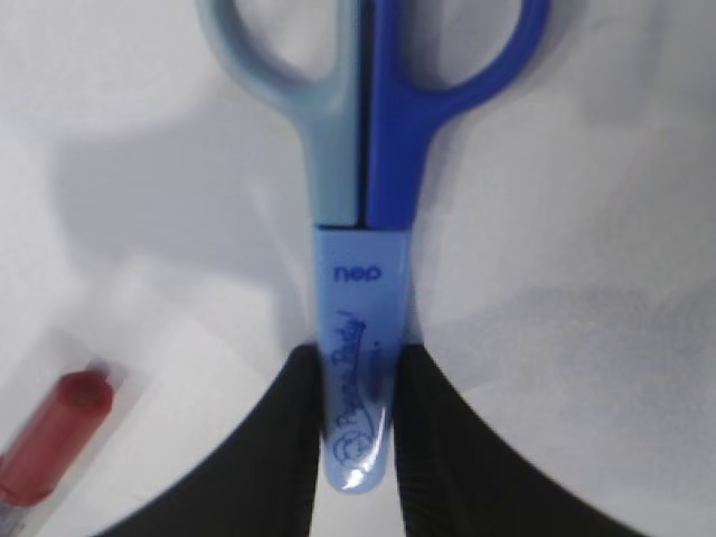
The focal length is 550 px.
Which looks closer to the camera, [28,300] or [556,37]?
[556,37]

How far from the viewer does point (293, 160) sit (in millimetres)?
97

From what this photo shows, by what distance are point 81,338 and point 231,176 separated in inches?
1.99

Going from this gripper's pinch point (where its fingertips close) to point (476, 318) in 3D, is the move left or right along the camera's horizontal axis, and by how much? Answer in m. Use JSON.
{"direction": "right", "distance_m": 0.024}

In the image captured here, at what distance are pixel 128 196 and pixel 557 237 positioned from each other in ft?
0.261

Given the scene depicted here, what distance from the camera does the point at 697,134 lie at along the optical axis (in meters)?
0.093

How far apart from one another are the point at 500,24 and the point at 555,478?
102mm

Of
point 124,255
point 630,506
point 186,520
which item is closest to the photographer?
point 186,520

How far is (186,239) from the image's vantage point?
0.105 m

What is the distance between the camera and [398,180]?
0.305 feet

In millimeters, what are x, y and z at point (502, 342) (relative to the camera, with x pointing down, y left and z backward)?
(20, -29, -113)

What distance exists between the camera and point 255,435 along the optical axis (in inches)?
3.24

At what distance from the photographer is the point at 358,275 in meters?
0.100

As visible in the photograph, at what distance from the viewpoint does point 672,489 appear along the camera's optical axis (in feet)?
0.427

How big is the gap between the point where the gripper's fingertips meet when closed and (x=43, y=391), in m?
0.069

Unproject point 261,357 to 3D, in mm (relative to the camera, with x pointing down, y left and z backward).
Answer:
(23, 21, -117)

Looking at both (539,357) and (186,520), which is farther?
(539,357)

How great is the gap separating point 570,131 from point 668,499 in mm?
96

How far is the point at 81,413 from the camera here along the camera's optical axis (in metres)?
0.112

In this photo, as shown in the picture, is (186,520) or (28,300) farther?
(28,300)

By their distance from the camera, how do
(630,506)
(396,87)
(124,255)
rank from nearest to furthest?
(396,87) < (124,255) < (630,506)

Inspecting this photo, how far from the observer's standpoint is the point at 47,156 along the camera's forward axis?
0.098 m

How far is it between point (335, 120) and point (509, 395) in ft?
0.232

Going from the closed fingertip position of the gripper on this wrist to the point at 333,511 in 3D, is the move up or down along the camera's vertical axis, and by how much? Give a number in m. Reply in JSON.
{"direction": "down", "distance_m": 0.040}

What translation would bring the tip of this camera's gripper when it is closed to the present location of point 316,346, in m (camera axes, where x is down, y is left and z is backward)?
(-0.005, 0.008, 0.006)

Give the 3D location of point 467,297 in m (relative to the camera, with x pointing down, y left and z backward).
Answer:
(0.010, -0.021, -0.109)

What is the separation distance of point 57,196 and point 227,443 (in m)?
0.057
